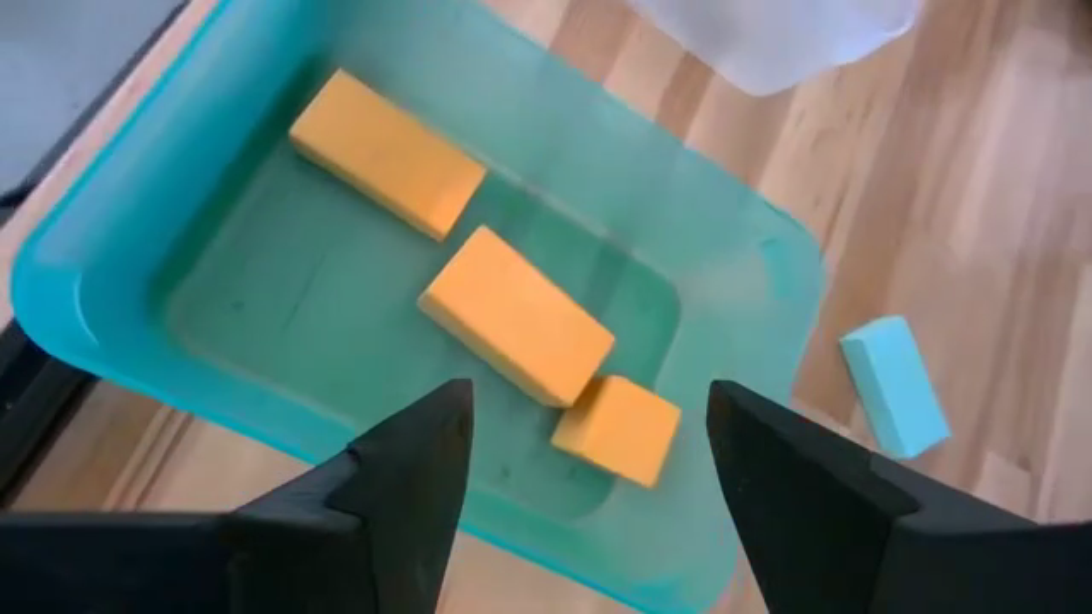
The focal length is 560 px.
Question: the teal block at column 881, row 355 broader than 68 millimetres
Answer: No.

